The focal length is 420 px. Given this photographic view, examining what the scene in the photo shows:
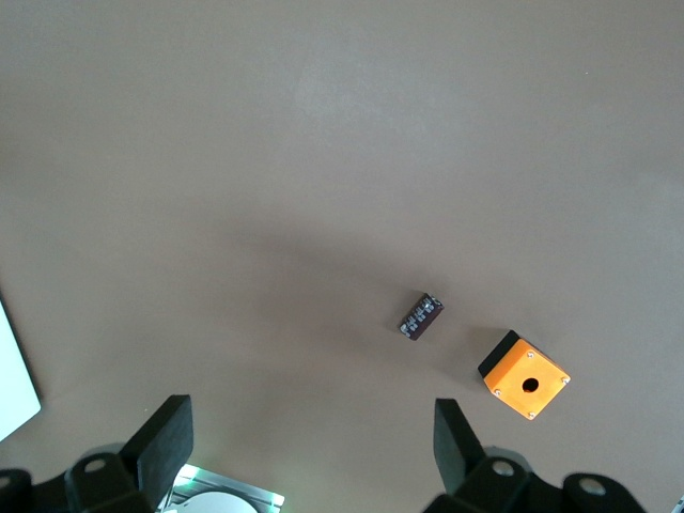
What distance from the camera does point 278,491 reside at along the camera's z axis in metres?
0.646

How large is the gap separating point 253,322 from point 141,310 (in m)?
0.161

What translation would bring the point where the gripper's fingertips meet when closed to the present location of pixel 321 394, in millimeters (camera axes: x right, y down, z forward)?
(-24, 140, 440)

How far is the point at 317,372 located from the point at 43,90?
51.6cm

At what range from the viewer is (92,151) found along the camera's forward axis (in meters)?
0.534

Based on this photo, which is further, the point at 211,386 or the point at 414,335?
the point at 211,386

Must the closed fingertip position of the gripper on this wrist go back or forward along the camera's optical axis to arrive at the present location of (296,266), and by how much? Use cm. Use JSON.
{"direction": "forward", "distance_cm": 39.7}

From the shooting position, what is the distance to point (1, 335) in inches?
22.43

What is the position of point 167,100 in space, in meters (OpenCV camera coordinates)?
(-0.223, -0.198, 0.517)

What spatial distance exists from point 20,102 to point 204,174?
0.248 metres

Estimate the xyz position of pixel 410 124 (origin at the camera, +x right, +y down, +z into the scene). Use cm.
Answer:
(8.3, -16.7, 51.5)

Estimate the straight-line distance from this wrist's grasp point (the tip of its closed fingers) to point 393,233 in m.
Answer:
0.401

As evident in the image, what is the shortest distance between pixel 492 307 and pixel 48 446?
705 millimetres

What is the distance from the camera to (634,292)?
555mm

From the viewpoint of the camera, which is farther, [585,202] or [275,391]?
[275,391]

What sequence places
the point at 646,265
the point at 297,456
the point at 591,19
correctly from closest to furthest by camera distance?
1. the point at 591,19
2. the point at 646,265
3. the point at 297,456

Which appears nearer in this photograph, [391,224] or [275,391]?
[391,224]

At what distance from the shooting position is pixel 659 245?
54.0 centimetres

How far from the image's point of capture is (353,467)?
631 mm

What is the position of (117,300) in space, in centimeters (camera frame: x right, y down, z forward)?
(-32.1, 6.0, 58.0)

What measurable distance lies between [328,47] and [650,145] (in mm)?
417

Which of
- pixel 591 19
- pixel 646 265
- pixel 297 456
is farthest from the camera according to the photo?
pixel 297 456

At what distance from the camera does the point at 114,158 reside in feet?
1.755

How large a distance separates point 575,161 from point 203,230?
0.489 metres

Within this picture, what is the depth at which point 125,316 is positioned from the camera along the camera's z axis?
585mm

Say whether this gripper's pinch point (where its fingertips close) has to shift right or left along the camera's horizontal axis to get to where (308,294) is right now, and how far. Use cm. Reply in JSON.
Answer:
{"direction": "left", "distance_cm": 3.9}

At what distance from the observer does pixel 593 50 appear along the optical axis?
19.26 inches
